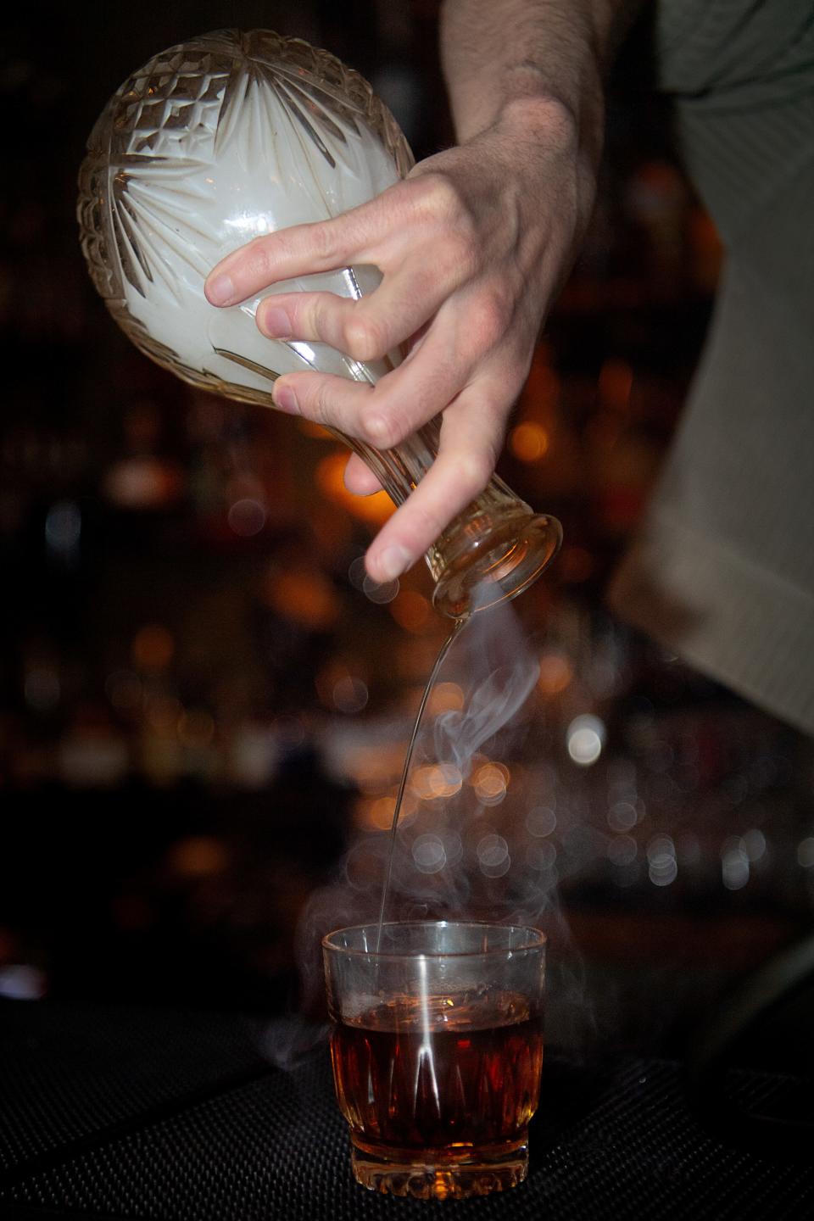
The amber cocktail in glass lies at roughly 627 millimetres from the camera.
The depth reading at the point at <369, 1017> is 642 millimetres.
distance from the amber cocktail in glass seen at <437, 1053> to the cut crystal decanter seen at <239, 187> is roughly 308 millimetres
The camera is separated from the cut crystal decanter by 625 millimetres.
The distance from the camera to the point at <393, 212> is 584 millimetres.
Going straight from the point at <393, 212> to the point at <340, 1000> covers 281 millimetres.
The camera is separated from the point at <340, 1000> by 657 millimetres.
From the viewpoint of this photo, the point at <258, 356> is 648 millimetres away.
